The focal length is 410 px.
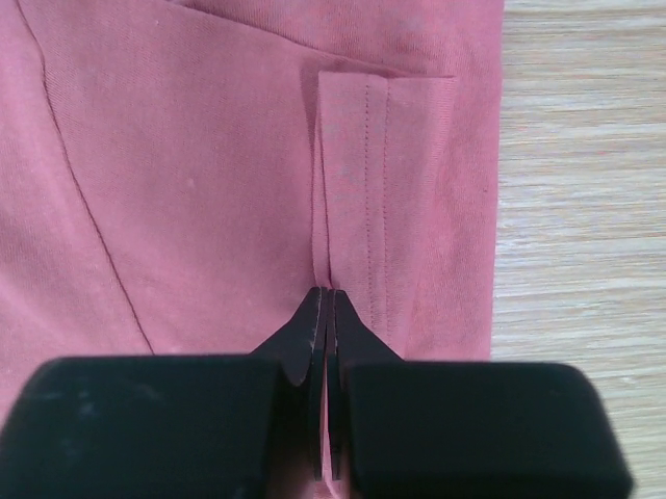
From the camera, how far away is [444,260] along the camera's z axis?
0.166m

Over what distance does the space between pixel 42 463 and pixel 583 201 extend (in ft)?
0.600

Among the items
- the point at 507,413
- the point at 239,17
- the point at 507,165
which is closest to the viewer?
the point at 507,413

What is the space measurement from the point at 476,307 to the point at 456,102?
0.083 m

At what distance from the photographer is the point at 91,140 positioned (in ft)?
0.470

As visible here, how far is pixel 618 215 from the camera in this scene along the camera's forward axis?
0.542ft

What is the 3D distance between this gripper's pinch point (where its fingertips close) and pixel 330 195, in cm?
3.8

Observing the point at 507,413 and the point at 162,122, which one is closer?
the point at 507,413

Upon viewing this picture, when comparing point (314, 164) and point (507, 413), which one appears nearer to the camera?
point (507, 413)

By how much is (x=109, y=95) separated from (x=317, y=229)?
8.7 cm

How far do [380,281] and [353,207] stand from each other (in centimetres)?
3.2

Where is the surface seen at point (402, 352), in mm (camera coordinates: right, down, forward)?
(29, 45, 176)

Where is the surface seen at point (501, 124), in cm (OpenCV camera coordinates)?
(6.2, -4.7, 15.1)

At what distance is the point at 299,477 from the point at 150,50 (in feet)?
0.449

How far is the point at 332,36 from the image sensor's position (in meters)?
0.140

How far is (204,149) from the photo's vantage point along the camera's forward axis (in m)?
0.147

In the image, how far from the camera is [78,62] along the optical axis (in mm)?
135

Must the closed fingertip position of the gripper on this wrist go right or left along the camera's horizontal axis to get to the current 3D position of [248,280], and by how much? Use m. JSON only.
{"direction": "left", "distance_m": 0.032}

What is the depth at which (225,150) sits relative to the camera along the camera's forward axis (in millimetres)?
148

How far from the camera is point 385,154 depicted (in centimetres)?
15.1

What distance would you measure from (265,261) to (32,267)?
0.089 metres

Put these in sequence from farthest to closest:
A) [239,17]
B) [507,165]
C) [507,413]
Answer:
[507,165] > [239,17] > [507,413]

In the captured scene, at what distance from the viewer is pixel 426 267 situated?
16.6 cm

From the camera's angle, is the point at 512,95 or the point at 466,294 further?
the point at 466,294

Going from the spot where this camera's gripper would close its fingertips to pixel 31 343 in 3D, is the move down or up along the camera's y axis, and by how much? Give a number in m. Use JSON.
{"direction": "down", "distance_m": 0.021}

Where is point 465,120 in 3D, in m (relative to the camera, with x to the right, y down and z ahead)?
(0.049, -0.048, 0.150)

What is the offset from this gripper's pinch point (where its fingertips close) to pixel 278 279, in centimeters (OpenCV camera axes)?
(-2.0, -0.6, 1.5)
